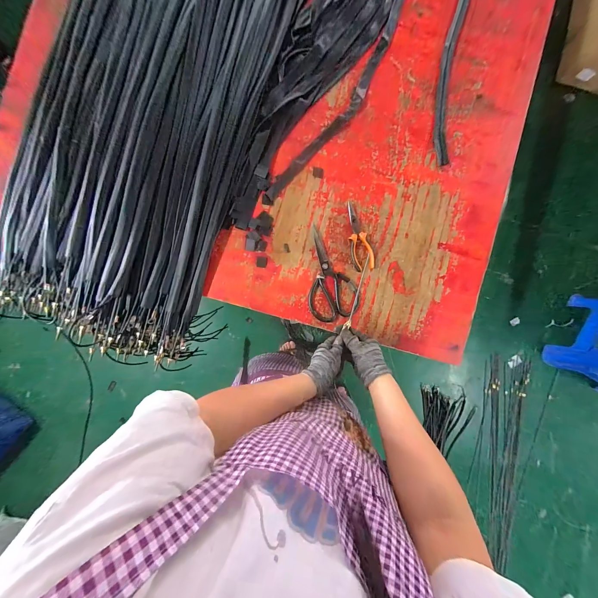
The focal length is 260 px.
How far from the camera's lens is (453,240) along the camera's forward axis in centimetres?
63.4

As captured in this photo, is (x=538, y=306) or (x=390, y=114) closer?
(x=390, y=114)

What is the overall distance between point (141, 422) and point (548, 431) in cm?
194.8

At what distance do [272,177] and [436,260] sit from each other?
1.463 ft

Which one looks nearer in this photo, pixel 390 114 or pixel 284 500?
pixel 284 500

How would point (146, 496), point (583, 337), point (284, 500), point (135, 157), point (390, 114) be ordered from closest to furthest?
1. point (146, 496)
2. point (284, 500)
3. point (135, 157)
4. point (390, 114)
5. point (583, 337)

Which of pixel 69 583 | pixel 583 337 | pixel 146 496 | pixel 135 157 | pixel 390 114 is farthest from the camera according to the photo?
pixel 583 337

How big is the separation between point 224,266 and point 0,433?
163.0cm

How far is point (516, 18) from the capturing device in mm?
669

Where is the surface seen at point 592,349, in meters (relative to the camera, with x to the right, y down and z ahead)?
(1.402, 0.240, 1.249)

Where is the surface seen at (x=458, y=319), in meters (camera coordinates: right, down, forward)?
(0.389, 0.051, 0.638)

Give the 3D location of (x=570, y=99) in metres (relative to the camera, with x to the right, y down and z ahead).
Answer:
(1.586, -1.165, 1.530)

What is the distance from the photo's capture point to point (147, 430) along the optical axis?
0.855 ft

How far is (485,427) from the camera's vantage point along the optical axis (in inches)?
55.04

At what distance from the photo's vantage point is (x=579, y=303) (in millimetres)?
1309

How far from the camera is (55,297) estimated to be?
0.57m

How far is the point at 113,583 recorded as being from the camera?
0.14 metres

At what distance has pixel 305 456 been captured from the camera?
0.27 meters

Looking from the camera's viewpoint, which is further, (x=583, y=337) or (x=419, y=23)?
(x=583, y=337)

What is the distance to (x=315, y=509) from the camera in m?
0.24

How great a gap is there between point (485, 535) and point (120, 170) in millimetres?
2188

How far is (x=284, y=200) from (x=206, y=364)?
1052 mm

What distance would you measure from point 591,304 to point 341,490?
173.4 centimetres
